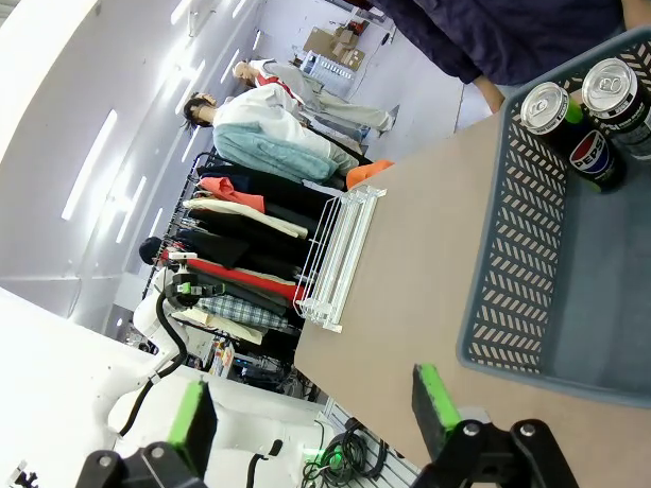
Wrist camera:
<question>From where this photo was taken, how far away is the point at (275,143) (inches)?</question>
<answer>approx. 65.1 in</answer>
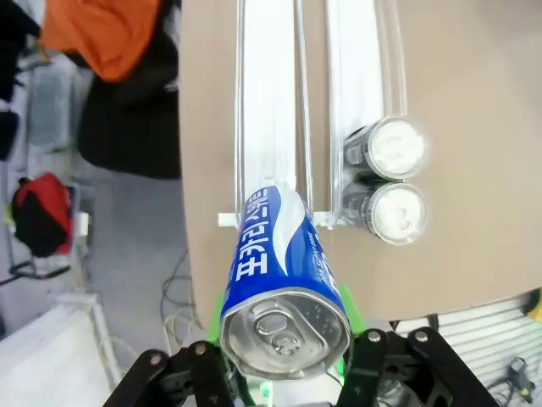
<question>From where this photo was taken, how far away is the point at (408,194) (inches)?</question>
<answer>approx. 10.0 in</answer>
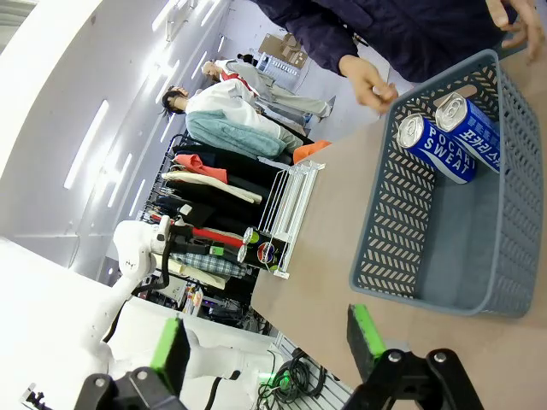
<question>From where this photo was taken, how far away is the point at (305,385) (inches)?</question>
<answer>approx. 32.2 in</answer>
